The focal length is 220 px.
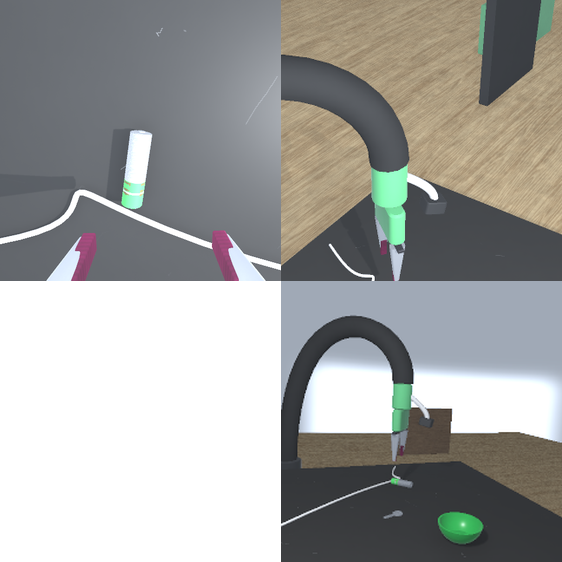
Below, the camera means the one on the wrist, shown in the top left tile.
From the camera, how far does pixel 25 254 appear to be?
0.22 meters

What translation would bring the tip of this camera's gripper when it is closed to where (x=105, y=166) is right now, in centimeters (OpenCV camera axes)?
(-3.8, -2.9, 8.6)

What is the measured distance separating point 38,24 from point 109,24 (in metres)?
0.06

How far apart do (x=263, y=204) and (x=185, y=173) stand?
81 mm

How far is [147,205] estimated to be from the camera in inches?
8.10

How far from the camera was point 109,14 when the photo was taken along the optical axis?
0.17m

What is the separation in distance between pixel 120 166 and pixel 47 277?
14.0cm

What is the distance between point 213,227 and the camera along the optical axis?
207 millimetres

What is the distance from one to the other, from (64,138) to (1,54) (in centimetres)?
8.2

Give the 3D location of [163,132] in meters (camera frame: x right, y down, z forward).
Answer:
(0.020, -0.007, 0.191)

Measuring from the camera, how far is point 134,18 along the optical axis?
17.4 centimetres

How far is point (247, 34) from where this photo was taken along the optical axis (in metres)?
0.17

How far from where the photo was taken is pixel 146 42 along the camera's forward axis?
6.95 inches

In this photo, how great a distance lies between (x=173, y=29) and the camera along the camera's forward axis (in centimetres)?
17.3

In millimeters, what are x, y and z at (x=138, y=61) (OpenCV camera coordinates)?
(-1, -64, 180)

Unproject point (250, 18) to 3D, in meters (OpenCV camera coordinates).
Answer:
(0.087, -0.097, 0.168)

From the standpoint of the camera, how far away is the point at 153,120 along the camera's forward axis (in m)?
0.19

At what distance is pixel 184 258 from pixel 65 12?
0.24 meters

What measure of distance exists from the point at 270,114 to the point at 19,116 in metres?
0.22
